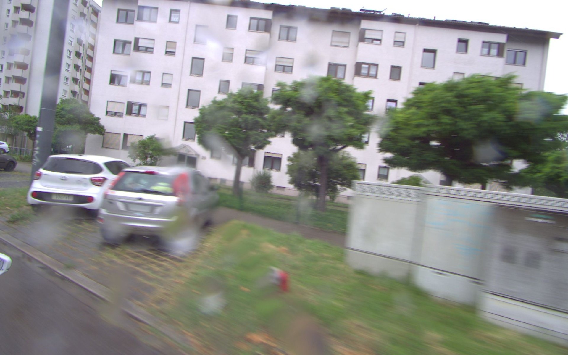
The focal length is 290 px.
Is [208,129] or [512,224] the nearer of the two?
[512,224]

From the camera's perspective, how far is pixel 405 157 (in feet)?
31.4

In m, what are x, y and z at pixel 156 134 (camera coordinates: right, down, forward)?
(-11.36, -4.33, 25.68)

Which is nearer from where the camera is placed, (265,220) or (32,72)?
(265,220)

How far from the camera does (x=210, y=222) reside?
26.1 ft

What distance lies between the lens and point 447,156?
8.84m

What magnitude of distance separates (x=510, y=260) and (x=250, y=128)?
10801mm

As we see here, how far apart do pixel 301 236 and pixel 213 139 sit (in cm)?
685

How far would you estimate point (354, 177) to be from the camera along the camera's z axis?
13.6 m

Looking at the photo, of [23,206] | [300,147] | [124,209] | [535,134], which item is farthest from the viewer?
[300,147]

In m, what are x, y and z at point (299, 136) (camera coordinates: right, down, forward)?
(0.46, -1.54, 9.47)

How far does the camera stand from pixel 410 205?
4.74 m

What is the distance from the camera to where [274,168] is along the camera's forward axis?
86.6 ft

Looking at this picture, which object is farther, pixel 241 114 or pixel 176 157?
pixel 176 157

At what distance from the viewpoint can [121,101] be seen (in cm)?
2667

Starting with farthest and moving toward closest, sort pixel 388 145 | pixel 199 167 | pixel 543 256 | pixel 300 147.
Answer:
1. pixel 199 167
2. pixel 300 147
3. pixel 388 145
4. pixel 543 256

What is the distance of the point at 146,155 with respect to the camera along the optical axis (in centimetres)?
2474

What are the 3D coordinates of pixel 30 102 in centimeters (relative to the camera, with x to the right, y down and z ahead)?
(-4942, -1550, 5659)

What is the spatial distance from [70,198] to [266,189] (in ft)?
56.3

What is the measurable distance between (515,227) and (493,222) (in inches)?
11.1

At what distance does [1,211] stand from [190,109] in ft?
65.9

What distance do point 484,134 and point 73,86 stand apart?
246ft

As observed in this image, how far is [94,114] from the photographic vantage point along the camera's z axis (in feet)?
88.1
